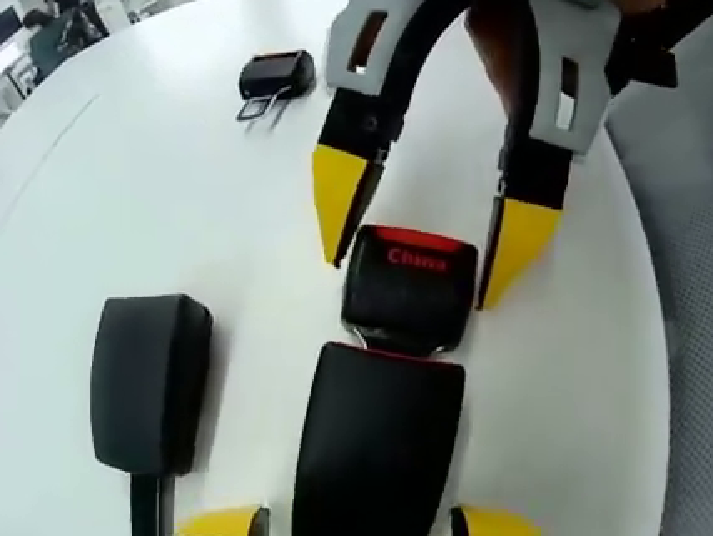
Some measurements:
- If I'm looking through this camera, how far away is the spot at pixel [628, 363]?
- About 13.2 centimeters from the camera.
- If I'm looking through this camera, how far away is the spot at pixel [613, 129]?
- About 23.0 centimeters from the camera.
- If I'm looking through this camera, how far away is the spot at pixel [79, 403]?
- About 13.7 centimeters from the camera.
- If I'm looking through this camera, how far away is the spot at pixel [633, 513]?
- About 9.6 centimeters from the camera.
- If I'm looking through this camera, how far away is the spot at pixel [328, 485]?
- About 9.4 centimeters from the camera.
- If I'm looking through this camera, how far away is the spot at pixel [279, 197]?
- About 18.8 centimeters from the camera.
